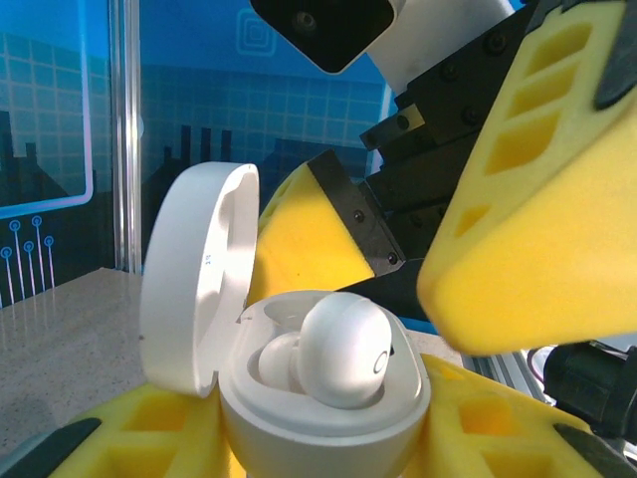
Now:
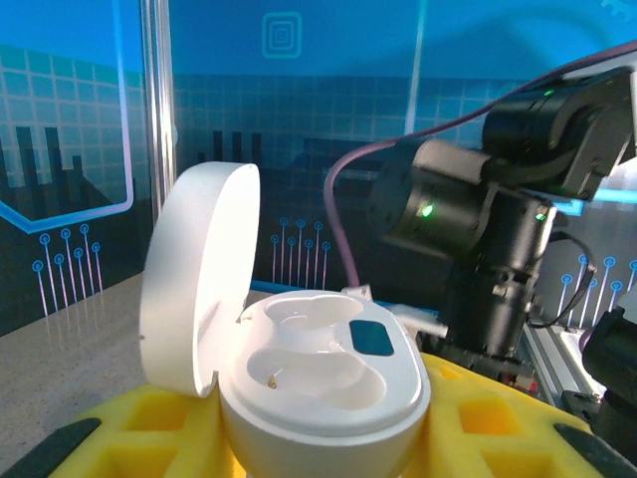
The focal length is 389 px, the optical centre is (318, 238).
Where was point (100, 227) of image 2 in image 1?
[54, 220]
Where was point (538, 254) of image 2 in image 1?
moved
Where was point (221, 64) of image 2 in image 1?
[192, 57]
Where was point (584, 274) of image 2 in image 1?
hidden
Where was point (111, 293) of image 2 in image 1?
[64, 290]
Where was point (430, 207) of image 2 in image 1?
moved
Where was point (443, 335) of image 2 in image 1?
hidden
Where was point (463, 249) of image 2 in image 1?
moved
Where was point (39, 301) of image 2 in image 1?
out of view
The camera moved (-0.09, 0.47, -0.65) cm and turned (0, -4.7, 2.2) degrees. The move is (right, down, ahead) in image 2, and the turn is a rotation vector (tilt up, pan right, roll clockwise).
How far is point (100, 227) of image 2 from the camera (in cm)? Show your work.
Same point in image 1: (54, 220)
Lens distortion: small
Corrected for the turn = (54, 220) rotated by (0, 4.7, -2.2) degrees = (98, 230)
Shift in y = 230 - 227 = 3 px, too small to triangulate
Estimated depth ≈ 70.8 cm
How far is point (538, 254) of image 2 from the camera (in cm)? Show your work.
Same point in image 1: it moved, so can't triangulate
Estimated depth ≈ 25.6 cm
